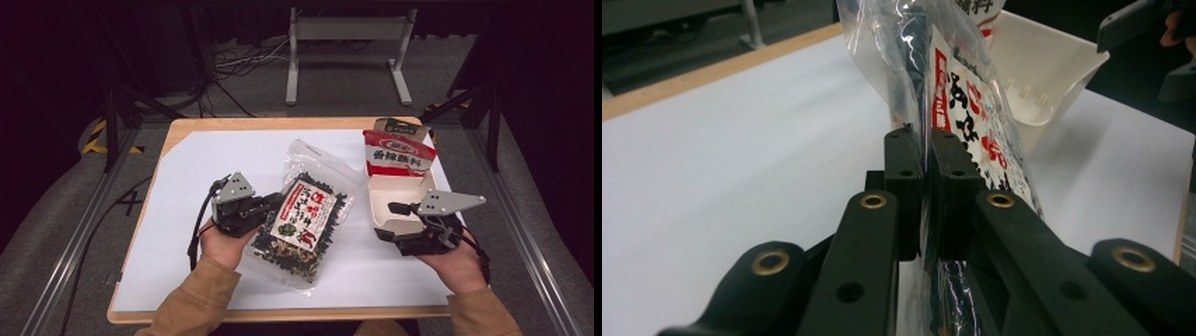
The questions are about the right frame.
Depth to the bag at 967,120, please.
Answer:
14.0 centimeters from the camera.
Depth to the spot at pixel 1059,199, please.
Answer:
29.9 centimeters from the camera.
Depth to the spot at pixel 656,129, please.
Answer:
31.4 centimeters from the camera.
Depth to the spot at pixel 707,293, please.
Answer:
20.8 centimeters from the camera.
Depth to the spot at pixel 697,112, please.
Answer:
33.9 centimeters from the camera.
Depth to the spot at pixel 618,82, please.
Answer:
143.4 centimeters from the camera.
